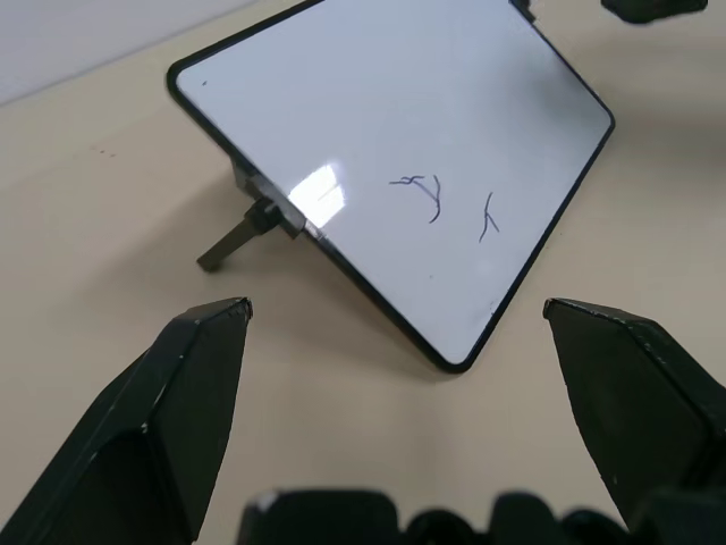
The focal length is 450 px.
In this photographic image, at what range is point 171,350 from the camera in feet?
0.224

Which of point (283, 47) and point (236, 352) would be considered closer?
point (236, 352)

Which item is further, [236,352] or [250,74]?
[250,74]

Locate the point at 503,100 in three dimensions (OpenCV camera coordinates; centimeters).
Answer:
(10.0, -12.4, 31.7)

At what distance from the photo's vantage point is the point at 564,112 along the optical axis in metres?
0.341

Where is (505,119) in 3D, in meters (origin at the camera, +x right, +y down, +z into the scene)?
(0.099, -0.108, 0.311)

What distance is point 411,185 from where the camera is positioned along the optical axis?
260 mm

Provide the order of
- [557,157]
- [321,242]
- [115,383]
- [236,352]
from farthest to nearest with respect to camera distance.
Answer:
[557,157]
[321,242]
[236,352]
[115,383]

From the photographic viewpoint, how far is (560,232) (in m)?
0.294

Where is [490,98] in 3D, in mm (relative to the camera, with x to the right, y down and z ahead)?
(89, -124, 312)

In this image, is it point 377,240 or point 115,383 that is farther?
point 377,240

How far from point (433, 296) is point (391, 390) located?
0.180ft

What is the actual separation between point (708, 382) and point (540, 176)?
0.872 ft

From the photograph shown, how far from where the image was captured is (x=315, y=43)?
0.851 feet

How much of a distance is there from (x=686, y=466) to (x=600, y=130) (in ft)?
1.168

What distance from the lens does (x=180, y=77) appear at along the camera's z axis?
0.704ft

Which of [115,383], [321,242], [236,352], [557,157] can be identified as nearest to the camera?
[115,383]

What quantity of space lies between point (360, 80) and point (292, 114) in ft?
0.180

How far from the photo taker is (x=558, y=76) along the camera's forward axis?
35.4 centimetres

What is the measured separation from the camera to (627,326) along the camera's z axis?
75 millimetres

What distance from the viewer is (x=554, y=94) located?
34.4 cm

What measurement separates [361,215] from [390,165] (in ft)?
0.131

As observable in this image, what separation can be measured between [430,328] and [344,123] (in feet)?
0.407
